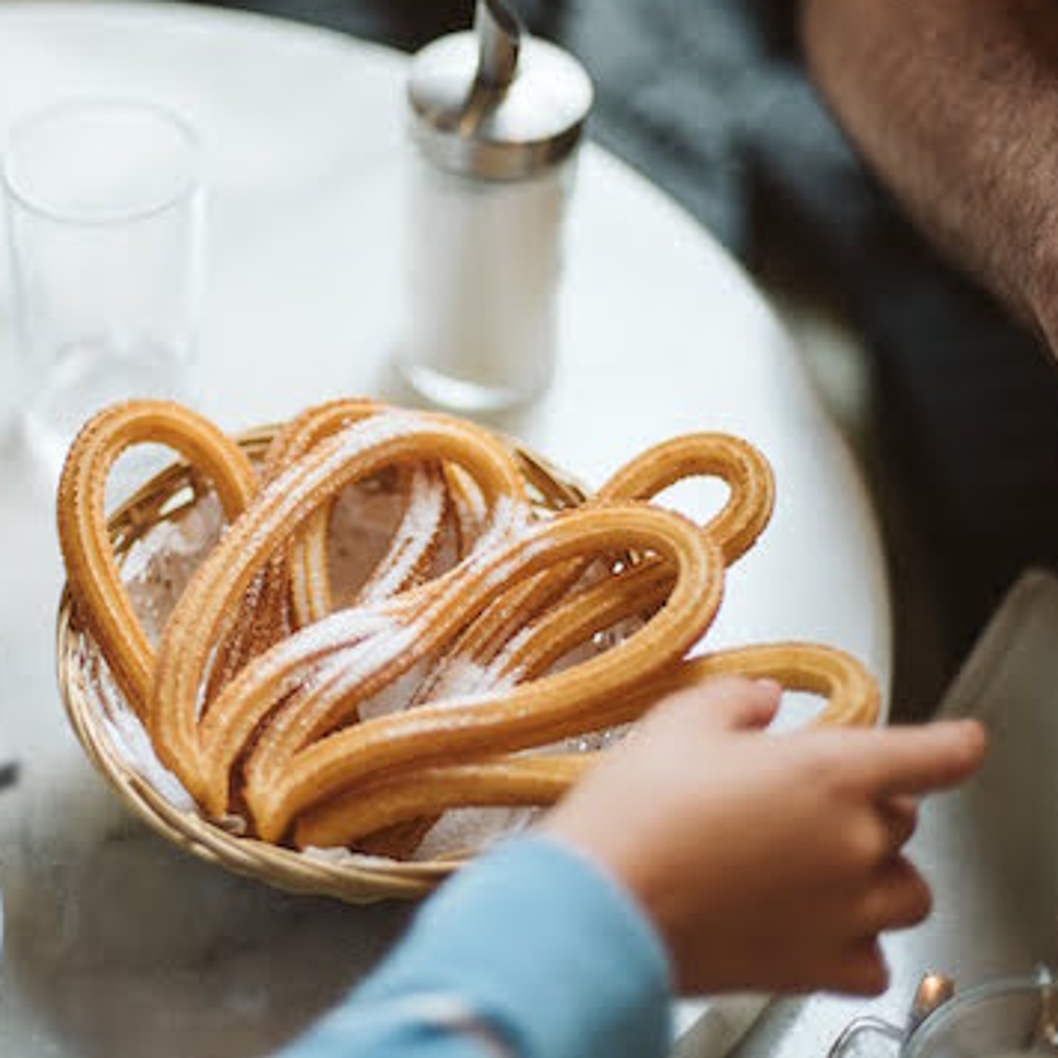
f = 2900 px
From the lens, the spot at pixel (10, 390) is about 1.109 m away.
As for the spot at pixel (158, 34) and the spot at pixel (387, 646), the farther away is the spot at pixel (158, 34).
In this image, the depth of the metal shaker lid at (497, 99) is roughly 1.053 m.
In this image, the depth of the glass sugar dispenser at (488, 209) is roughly 1.071 m.
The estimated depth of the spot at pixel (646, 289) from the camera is 1.164 m.
